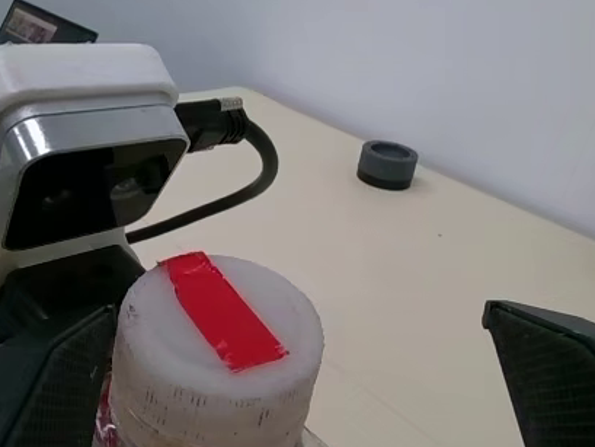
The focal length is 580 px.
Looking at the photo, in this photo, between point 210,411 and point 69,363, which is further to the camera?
point 210,411

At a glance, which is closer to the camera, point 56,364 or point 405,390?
point 56,364

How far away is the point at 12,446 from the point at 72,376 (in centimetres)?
1.9

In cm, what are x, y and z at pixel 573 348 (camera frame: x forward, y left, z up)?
(8.1, -3.8, -1.7)

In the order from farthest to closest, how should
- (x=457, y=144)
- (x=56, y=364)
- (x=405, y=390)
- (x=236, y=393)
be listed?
(x=457, y=144), (x=405, y=390), (x=236, y=393), (x=56, y=364)

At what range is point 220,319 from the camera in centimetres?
11.0

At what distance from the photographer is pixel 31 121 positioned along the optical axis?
114mm

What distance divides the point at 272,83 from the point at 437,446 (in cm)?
70.2

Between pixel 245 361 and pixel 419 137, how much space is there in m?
0.705

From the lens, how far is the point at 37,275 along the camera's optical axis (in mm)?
153

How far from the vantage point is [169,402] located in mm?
100

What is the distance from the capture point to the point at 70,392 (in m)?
0.075

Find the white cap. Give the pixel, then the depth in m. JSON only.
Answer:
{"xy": [218, 341], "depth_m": 0.106}

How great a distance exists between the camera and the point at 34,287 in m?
0.150

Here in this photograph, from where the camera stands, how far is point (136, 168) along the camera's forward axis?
136 mm

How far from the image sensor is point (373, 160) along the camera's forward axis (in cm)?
67.2

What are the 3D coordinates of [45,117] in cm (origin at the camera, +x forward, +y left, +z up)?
(11.7, 5.2, 2.2)

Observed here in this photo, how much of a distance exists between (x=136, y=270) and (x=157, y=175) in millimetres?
38
